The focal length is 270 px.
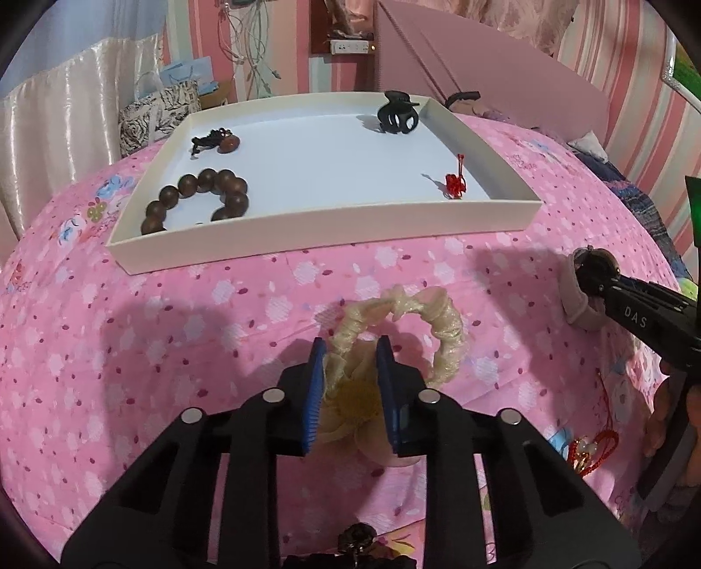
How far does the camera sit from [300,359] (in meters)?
0.132

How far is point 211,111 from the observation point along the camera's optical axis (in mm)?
261

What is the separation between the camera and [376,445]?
9.7 cm

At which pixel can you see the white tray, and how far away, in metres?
(332, 236), 0.170 metres

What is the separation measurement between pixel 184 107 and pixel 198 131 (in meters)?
0.389

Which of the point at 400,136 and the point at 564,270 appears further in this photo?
the point at 400,136

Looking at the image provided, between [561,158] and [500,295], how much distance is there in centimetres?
39.6

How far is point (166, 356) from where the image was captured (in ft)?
0.410

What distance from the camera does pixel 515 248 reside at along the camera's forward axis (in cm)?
19.0

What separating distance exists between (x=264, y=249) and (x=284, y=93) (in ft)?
3.361

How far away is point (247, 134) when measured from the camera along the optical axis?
0.274m

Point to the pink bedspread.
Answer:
(130, 350)

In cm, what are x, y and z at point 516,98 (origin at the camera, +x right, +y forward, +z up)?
(83.4, 92.1, 92.7)

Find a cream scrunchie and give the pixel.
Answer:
(420, 324)

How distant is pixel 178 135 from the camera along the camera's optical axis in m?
0.232

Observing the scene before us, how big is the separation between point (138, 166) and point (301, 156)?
0.679ft

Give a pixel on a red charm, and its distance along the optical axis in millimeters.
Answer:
[455,184], 211 millimeters

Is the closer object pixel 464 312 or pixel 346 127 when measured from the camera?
pixel 464 312

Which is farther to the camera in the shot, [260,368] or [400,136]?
[400,136]

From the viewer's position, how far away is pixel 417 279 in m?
0.166

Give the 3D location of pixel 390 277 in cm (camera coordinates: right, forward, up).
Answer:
(2.5, 16.6, 0.4)
